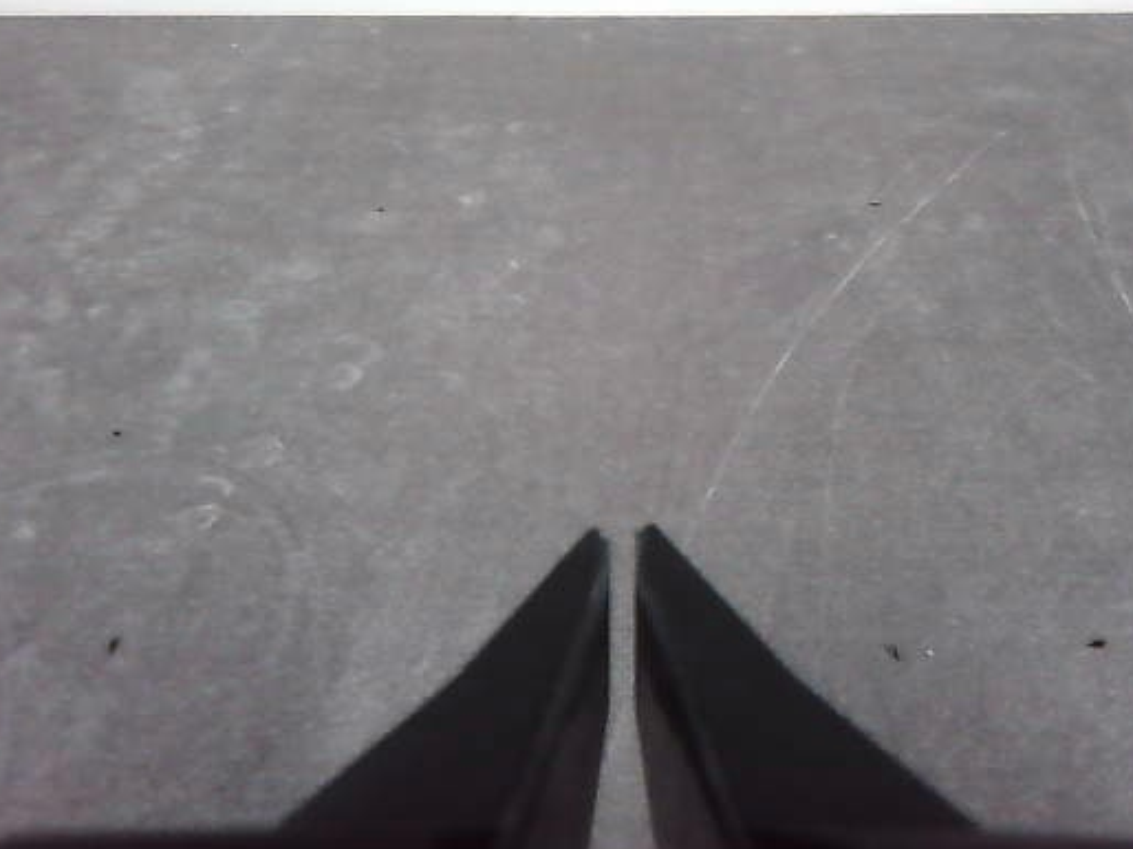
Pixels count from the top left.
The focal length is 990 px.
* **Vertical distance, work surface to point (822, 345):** 0.000 m
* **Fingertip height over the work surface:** 0.116 m
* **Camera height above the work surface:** 0.209 m
